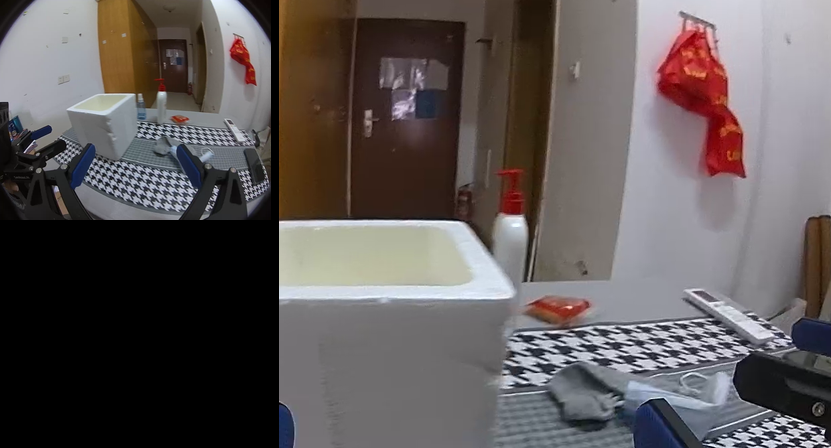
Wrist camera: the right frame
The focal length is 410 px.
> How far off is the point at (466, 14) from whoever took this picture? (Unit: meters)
3.658 m
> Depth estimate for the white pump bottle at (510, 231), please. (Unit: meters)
0.479 m
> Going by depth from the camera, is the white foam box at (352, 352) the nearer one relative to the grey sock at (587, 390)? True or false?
true
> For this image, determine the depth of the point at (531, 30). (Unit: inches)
109.3 in
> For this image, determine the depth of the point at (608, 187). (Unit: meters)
1.717 m
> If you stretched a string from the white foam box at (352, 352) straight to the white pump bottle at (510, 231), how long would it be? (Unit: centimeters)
30.3 cm
